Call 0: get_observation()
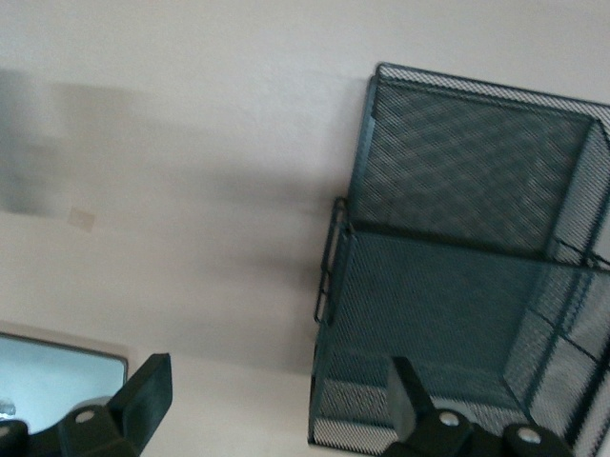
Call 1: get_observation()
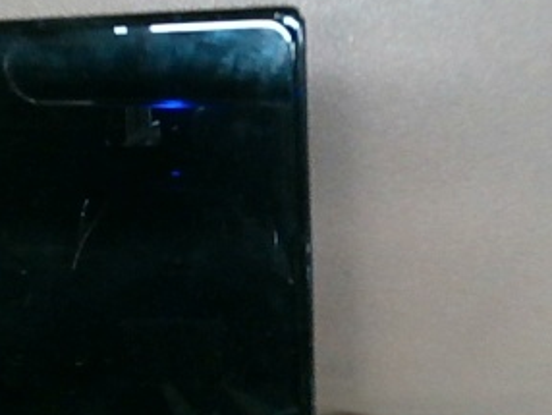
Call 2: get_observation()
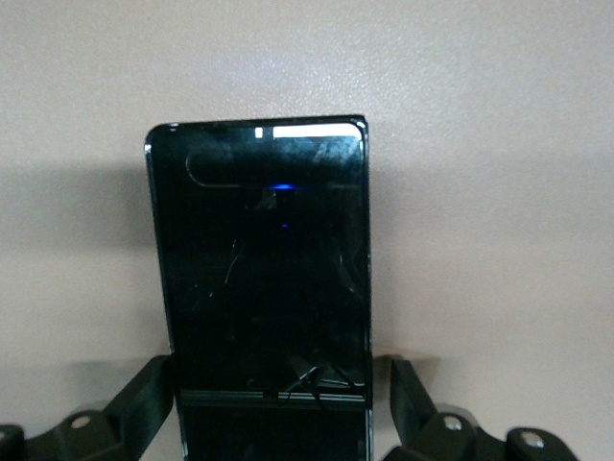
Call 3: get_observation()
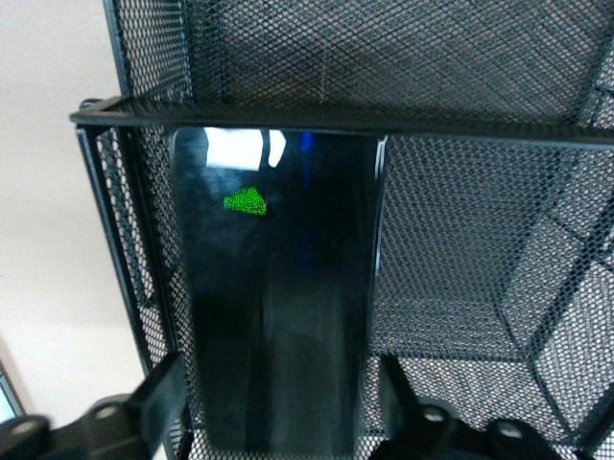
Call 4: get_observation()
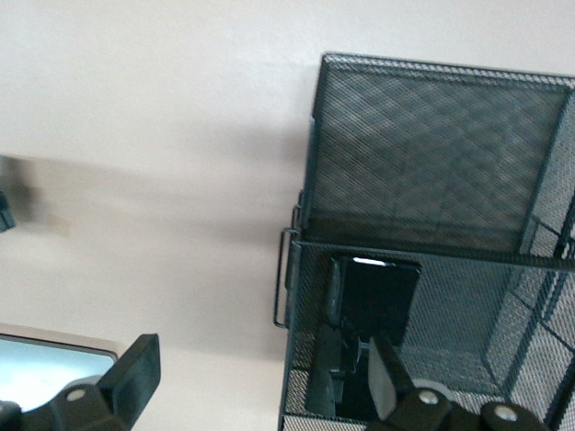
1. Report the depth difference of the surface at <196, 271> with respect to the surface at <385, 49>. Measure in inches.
3.7
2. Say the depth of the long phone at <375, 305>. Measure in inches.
11.2
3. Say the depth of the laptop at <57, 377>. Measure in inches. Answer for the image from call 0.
19.2
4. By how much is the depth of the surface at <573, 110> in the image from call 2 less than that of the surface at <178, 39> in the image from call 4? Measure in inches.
9.1
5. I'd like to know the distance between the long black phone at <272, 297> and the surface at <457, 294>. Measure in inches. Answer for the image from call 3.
9.3
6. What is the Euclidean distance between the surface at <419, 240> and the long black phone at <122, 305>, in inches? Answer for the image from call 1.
2.5
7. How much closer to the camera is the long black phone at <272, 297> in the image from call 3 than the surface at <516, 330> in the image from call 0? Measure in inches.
12.0
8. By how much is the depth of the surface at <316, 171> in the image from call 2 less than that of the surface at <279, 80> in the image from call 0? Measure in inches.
11.0
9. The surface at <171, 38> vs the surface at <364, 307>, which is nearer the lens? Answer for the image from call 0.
surface at <171, 38>
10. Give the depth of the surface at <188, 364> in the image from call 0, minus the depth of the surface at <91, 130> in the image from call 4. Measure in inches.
3.2
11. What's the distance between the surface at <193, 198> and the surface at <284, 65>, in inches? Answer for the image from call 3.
5.7
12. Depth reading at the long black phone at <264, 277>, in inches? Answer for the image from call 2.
4.8
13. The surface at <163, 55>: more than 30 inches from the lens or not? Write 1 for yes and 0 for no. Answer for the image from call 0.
0
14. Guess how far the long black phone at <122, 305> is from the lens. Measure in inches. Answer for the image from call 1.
5.4
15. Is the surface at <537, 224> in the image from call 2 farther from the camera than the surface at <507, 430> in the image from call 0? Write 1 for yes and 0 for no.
1
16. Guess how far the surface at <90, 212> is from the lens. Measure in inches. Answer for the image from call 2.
5.1
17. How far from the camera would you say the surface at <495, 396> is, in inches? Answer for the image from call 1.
6.7
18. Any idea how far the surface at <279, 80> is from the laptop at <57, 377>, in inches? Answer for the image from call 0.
18.8
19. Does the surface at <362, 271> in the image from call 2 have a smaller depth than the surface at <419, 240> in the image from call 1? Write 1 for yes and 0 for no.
1
